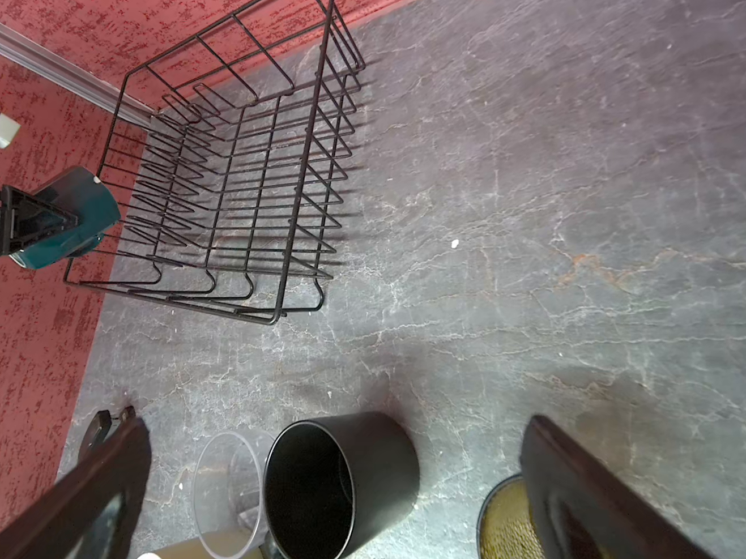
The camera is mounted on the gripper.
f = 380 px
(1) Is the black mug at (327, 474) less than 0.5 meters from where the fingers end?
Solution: yes
